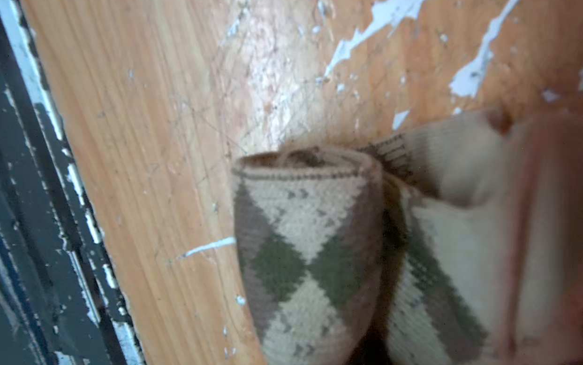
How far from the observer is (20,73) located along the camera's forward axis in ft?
0.426

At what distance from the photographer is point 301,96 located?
0.091m

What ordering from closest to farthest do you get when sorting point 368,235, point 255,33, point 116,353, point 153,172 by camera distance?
point 368,235 < point 255,33 < point 153,172 < point 116,353

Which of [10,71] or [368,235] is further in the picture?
[10,71]

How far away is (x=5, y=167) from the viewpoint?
0.484ft

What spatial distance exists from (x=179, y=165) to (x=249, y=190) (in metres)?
0.051

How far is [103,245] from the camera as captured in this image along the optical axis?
14.3 cm

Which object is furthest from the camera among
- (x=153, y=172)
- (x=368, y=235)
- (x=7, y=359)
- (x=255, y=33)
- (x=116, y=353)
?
(x=7, y=359)

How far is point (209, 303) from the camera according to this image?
124 mm

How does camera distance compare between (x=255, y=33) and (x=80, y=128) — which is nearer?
(x=255, y=33)

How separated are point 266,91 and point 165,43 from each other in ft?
0.119

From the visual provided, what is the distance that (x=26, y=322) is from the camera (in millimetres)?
171

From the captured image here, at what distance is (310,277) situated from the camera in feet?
0.219

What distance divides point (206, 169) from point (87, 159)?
51 mm

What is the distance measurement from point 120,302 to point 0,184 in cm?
7.3

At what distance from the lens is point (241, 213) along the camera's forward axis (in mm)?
73

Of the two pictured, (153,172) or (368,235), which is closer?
(368,235)

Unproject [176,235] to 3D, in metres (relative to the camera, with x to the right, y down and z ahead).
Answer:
(-0.042, 0.018, 0.121)

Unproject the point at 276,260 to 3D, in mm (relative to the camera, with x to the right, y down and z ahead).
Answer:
(-3, 16, 69)

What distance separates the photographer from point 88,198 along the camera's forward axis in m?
0.131

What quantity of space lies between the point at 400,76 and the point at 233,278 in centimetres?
8.5

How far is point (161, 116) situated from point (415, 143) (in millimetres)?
82

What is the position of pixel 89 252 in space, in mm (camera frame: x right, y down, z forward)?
(-88, 28, 145)
